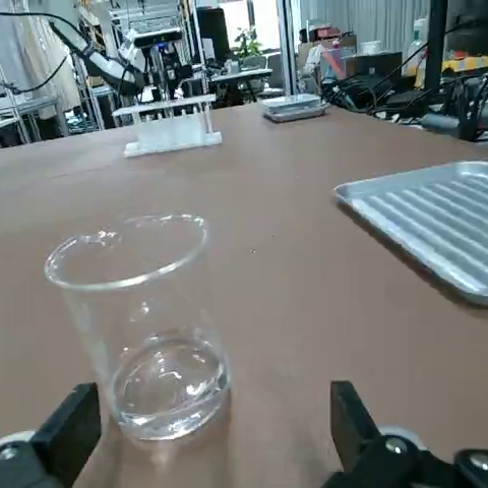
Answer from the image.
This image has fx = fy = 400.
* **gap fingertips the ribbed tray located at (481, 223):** 32.1 cm
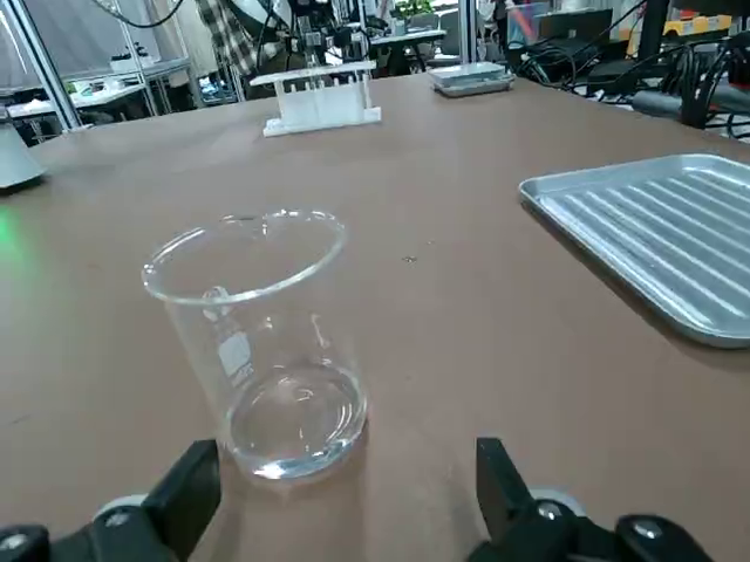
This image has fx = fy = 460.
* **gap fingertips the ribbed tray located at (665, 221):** 32.3 cm
